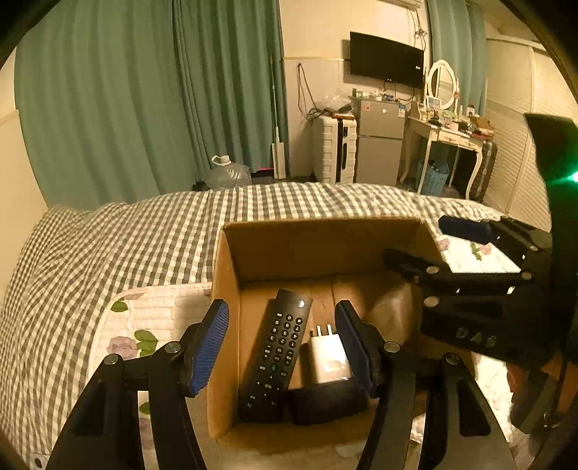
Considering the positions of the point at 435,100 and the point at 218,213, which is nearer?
the point at 218,213

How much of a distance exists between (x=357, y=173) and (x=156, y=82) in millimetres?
1726

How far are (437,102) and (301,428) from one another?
2.39 metres

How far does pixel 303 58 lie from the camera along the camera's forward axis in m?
1.35

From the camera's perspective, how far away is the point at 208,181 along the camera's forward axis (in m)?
1.42

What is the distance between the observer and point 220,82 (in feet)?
4.92

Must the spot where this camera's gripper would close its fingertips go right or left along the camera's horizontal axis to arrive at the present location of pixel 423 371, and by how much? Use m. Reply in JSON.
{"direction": "right", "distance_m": 0.053}

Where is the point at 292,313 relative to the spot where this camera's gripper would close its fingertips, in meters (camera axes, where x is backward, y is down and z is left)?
(-0.109, 0.037, -0.013)

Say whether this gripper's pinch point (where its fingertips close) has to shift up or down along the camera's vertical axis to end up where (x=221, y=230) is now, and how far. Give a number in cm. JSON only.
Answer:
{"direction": "up", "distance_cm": 5.0}

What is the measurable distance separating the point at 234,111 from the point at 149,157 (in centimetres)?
93.3

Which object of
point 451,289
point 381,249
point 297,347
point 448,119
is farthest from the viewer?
point 448,119

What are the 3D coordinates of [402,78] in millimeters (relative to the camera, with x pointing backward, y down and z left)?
(-1308, -1493, -1076)

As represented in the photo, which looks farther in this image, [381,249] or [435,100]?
[435,100]

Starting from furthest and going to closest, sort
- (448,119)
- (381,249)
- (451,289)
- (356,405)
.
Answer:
(448,119) → (381,249) → (356,405) → (451,289)

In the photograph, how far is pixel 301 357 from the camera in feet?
0.73

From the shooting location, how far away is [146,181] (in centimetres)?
115.7

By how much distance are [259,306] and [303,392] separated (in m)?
0.12

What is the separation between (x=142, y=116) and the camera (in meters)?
1.02

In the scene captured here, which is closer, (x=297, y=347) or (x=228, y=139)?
(x=297, y=347)

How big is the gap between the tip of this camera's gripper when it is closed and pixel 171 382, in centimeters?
8.2

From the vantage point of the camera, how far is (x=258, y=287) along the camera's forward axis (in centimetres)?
27.6

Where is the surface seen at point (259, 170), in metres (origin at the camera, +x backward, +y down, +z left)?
(-2.099, -0.761, 0.206)

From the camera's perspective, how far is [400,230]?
8.73 inches

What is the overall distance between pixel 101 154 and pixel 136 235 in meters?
0.86

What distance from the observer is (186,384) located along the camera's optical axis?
0.197 ft

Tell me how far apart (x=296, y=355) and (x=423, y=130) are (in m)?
1.97

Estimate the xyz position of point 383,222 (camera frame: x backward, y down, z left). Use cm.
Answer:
(-21.2, -2.6, -10.6)
